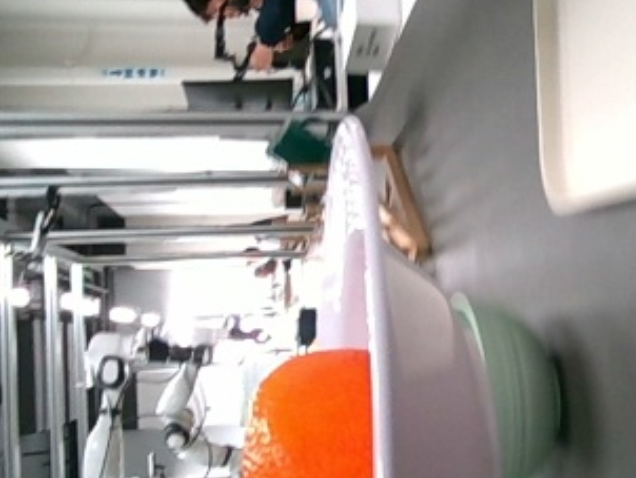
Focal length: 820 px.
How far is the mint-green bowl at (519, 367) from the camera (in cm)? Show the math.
Actual span ≈ 10.4 cm
Edge pixels: (495, 307), (541, 467)
Apparent span = sqrt((541 - 495)^2 + (467 - 307)^2) = 166 px
Distance = focal length * actual span / apparent span = 820 * 10.4 / 166 = 51.4 cm
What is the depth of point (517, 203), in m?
0.594
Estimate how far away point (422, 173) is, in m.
0.957
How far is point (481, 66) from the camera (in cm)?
68.1
